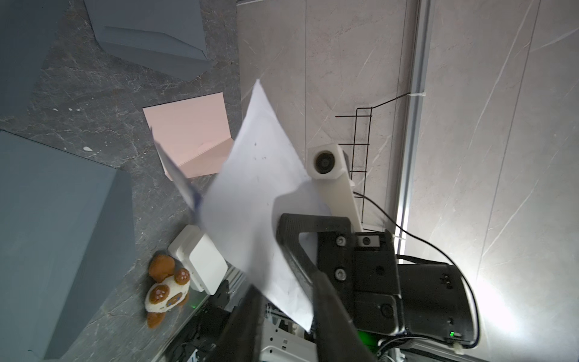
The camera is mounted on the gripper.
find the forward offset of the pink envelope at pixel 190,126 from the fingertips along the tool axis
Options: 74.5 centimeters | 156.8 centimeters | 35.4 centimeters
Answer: 35.4 centimeters
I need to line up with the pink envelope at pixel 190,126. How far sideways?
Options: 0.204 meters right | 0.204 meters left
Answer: 0.204 meters left
